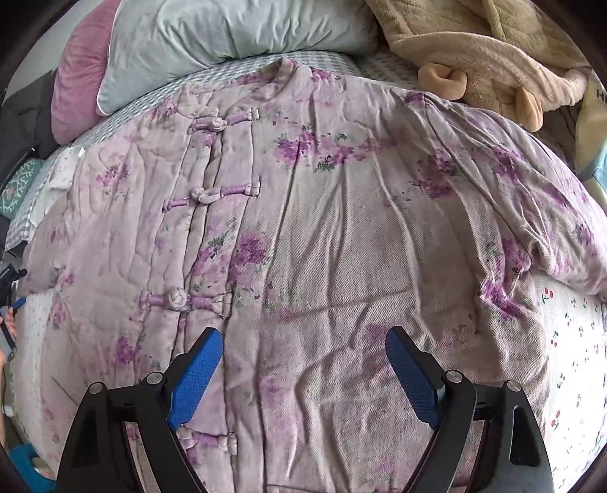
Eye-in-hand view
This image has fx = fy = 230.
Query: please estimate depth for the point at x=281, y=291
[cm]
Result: The camera depth at the point at x=281, y=291 is 15.6 centimeters.
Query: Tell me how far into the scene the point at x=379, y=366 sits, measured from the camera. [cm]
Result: The point at x=379, y=366 lies at roughly 12.8 centimeters from the camera.
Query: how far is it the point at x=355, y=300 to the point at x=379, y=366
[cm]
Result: The direct distance between the point at x=355, y=300 and the point at x=379, y=366 works out to 4.5 centimeters.
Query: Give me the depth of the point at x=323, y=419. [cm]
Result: The distance between the camera and the point at x=323, y=419 comes out to 12.1 centimeters.
